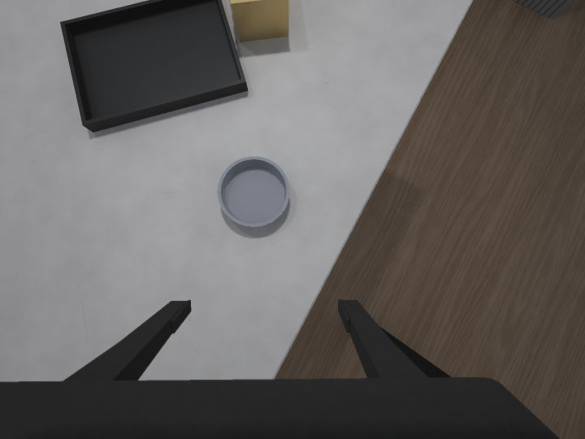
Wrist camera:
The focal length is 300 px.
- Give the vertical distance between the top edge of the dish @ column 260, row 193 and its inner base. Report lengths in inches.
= 0.5
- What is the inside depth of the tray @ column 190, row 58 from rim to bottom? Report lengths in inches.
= 0.5
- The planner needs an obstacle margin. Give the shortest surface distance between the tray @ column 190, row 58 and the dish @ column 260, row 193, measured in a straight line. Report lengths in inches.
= 2.9
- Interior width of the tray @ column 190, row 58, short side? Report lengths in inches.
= 4.2
